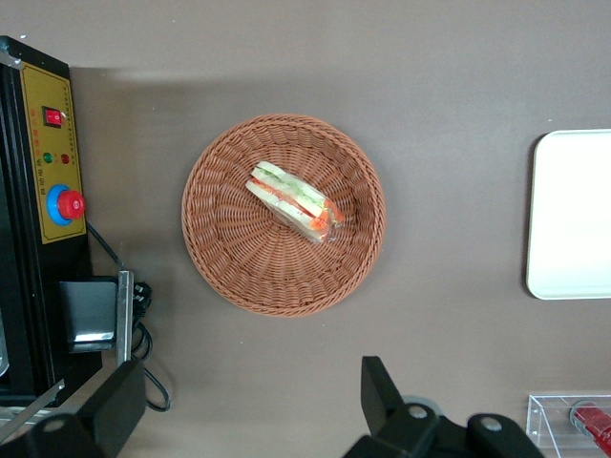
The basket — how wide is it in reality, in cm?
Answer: Probably around 29.3 centimeters.
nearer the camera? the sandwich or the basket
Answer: That's the sandwich.
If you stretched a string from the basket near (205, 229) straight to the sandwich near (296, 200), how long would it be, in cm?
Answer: It's about 17.3 centimeters.
